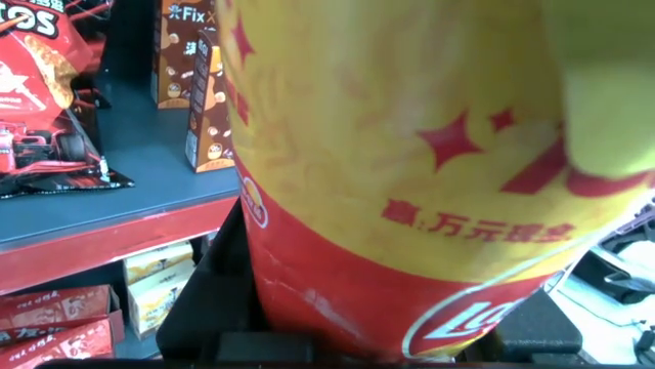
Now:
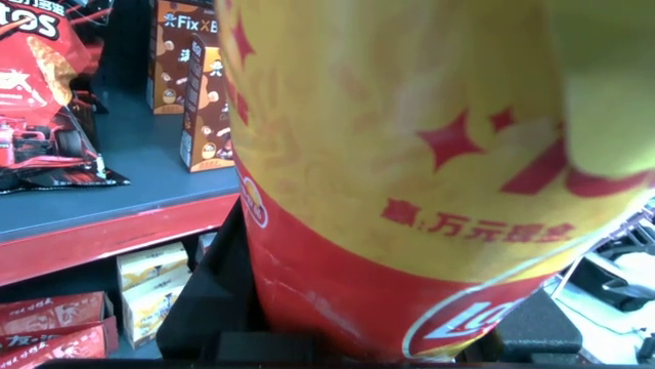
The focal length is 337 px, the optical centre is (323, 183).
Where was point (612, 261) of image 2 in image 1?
[615, 254]
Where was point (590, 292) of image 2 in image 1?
[591, 284]
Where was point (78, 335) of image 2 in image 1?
[84, 329]
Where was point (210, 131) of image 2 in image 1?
[216, 132]
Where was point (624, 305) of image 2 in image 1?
[625, 298]
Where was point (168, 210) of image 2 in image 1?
[174, 214]
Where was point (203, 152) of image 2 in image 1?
[209, 152]
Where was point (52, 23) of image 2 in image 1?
[51, 20]
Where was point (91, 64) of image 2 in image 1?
[93, 61]
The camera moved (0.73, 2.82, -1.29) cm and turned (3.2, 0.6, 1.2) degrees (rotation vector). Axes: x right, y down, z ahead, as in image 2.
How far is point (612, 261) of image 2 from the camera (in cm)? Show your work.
Same point in image 1: (615, 254)
Lens distortion: small
Without the rotation = (615, 254) rotated by (-3.2, -0.6, -1.2) degrees = (614, 267)
Parallax in y = 267 − 261 = 6 px, too small to triangulate
Estimated depth ≈ 187.1 cm
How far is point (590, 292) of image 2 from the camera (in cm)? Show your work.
Same point in image 1: (591, 284)
Lens distortion: small
Without the rotation = (591, 284) rotated by (-3.2, -0.6, -1.2) degrees = (592, 298)
Parallax in y = 298 − 292 = 6 px, too small to triangulate
Estimated depth ≈ 190.5 cm
